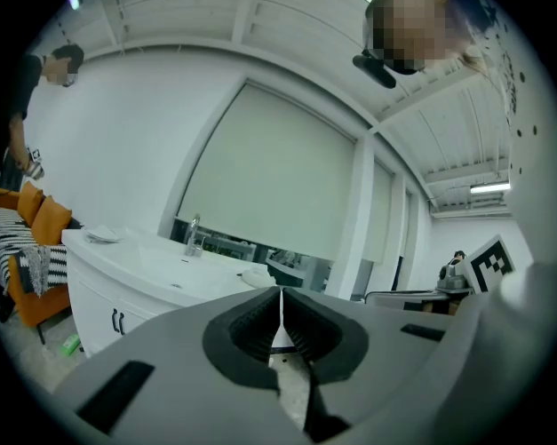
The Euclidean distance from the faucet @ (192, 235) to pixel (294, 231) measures 0.811m.
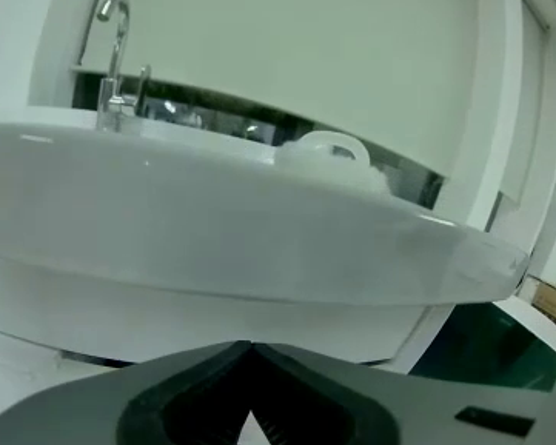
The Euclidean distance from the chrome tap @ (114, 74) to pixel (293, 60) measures 0.524m.
